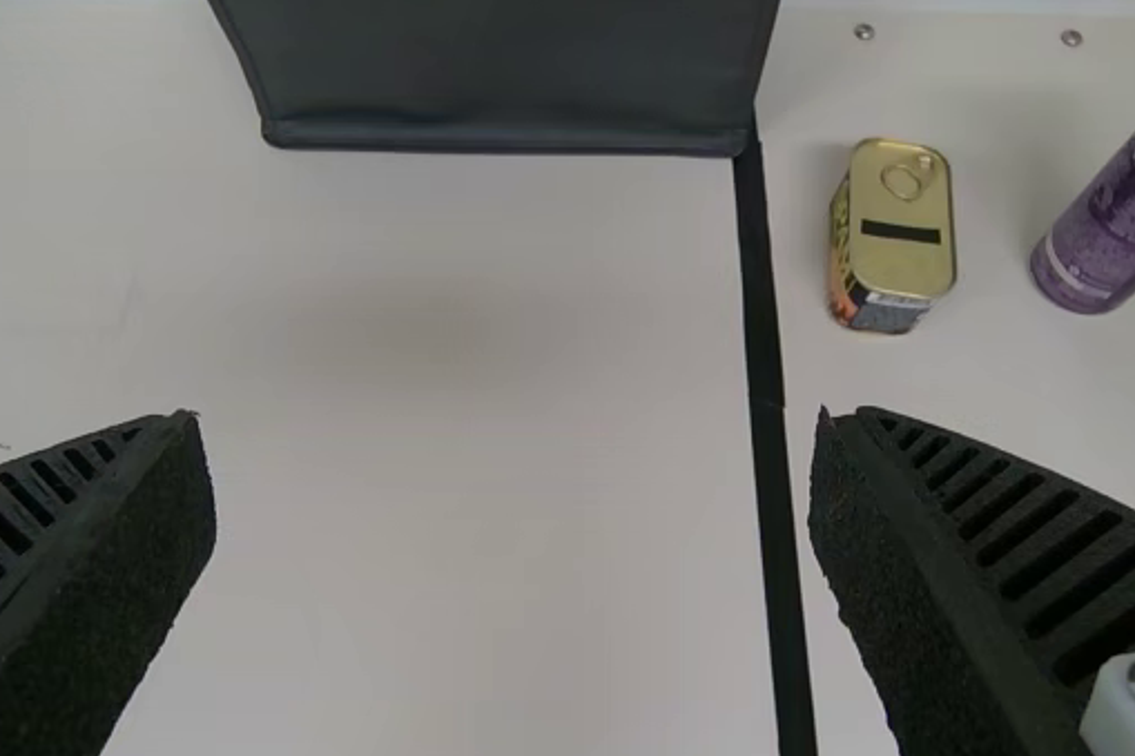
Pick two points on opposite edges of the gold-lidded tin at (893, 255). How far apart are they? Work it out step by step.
Physical span ≈ 10.7 cm
Opposite edges: (893, 141), (893, 333)
Span in the image = 333 − 141 = 192 px
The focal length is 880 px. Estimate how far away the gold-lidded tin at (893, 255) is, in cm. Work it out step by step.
Distance = focal length × physical span ÷ span in the image = 880 × 10.7 ÷ 192 = 49.0 cm
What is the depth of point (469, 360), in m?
0.478
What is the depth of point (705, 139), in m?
0.530
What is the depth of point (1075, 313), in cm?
49.7
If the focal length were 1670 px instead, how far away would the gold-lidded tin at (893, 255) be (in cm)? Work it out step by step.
Distance = focal length × physical span ÷ span in the image = 1670 × 10.7 ÷ 192 = 93.1 cm
